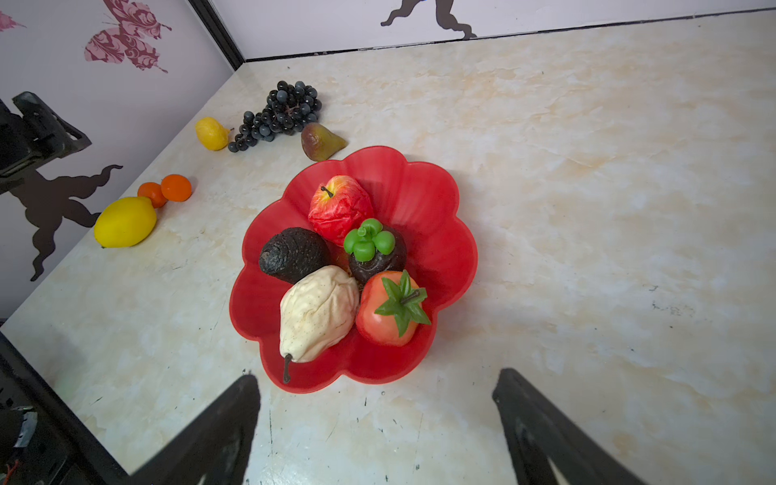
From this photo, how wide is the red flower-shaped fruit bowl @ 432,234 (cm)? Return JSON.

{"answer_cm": 24}

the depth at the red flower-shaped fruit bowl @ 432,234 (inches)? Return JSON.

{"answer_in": 11}

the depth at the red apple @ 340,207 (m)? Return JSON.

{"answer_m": 0.28}

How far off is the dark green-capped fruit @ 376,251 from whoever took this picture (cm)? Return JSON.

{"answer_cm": 26}

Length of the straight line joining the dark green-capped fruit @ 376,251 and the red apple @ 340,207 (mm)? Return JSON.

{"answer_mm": 59}

